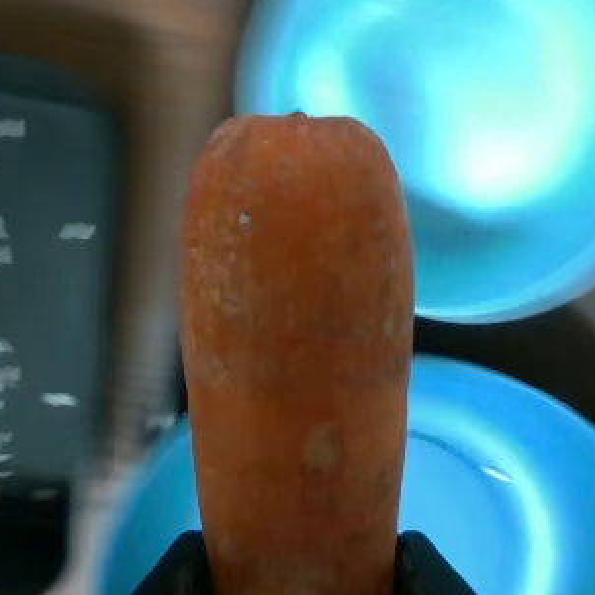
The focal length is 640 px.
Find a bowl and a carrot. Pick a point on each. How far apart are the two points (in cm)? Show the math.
Bowl: at (531, 505), depth: about 25.5 cm
Carrot: at (296, 243), depth: about 6.5 cm
Offset across the image: about 12.0 cm
Depth offset = 25.5 - 6.5 = 19.0 cm
Straight-line distance = sqrt(offset across the image^2 + depth offset^2) = sqrt(12.0^2 + 19.0^2) = 22.5 cm
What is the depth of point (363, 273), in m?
0.068
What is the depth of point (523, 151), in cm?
21.8
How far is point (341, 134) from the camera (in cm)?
7.0
